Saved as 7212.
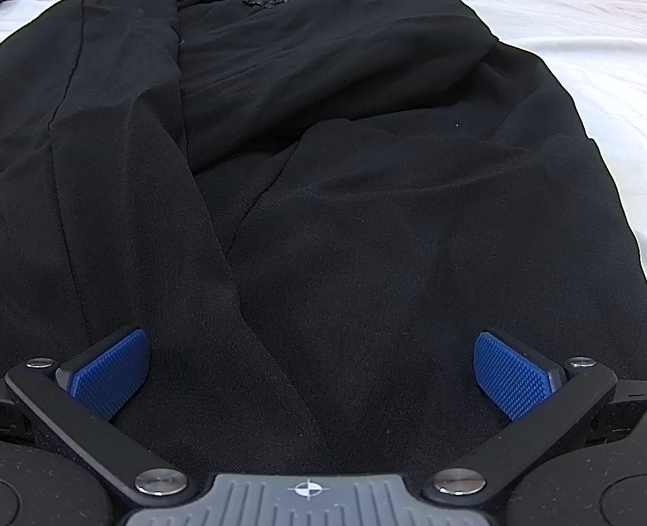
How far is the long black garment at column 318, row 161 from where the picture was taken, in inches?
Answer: 8.0 inches
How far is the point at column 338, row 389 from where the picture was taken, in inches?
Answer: 5.3 inches
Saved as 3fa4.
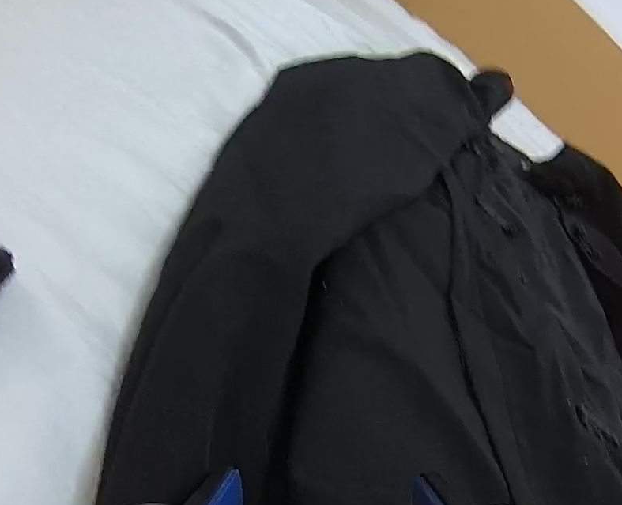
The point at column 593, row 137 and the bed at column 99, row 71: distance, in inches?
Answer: 39.5 inches
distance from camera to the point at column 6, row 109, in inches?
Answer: 9.1 inches
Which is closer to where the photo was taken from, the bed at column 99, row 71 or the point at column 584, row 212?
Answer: The bed at column 99, row 71
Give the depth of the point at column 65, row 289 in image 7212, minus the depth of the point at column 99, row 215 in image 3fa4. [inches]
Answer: -3.5 inches
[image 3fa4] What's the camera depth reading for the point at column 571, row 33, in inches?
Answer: 37.8 inches
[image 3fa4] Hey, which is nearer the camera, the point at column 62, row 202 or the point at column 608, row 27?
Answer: The point at column 62, row 202
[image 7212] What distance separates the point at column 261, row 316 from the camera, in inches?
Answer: 6.0 inches
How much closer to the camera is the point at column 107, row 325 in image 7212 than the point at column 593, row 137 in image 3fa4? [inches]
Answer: 36.0 inches
